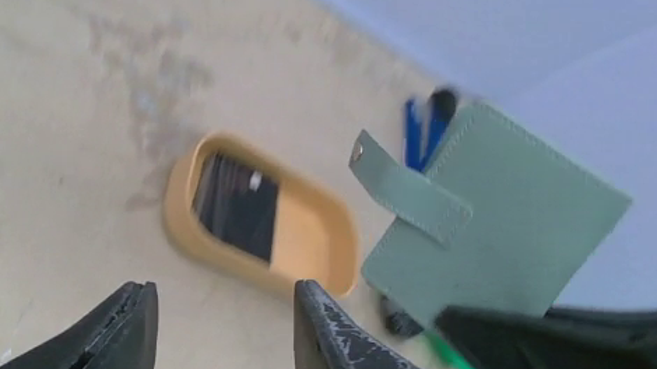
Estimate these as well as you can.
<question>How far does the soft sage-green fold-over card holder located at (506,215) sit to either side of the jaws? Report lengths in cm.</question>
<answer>11.6 centimetres right</answer>
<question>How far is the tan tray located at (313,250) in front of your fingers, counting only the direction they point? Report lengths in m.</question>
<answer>0.265 metres</answer>
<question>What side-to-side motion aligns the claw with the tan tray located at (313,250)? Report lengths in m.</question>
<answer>0.064 metres right</answer>
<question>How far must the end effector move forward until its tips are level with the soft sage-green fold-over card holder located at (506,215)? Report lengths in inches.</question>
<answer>3.4 inches</answer>
